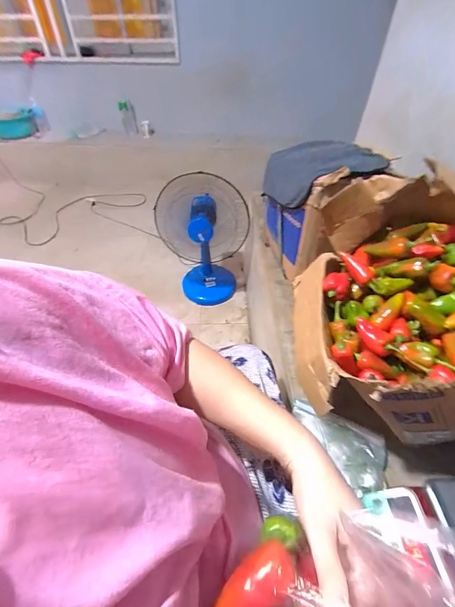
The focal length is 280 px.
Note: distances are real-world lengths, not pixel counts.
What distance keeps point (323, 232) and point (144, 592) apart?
2.301 ft

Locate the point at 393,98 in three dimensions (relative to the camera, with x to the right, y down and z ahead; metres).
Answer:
(0.582, -0.718, 0.987)

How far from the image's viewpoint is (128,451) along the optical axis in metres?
0.201

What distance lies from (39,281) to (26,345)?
5.4 centimetres

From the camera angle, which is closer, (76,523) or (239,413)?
(76,523)

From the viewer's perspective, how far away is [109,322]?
0.268m

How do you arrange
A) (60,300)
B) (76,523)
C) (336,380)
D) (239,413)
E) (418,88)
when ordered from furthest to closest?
(418,88) > (336,380) > (239,413) > (60,300) > (76,523)

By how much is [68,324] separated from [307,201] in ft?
1.973

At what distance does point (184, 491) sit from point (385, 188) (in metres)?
0.597

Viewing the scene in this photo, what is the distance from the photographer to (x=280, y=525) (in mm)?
261

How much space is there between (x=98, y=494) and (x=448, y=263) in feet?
2.004

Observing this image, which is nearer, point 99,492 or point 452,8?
point 99,492

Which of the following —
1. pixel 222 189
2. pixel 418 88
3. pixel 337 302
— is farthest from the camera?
pixel 222 189

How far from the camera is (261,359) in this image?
24.00 inches

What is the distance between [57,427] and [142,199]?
2643mm

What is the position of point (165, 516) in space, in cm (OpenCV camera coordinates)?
(-4.4, 15.1, 20.0)

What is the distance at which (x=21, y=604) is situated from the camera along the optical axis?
5.24 inches

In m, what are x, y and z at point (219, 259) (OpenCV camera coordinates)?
(-0.040, -0.226, 1.440)

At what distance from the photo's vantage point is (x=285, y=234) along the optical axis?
82.7 cm

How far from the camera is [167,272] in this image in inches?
72.04

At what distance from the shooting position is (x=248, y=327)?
1415 millimetres

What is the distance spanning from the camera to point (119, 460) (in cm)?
19.5

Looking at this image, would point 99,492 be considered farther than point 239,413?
No
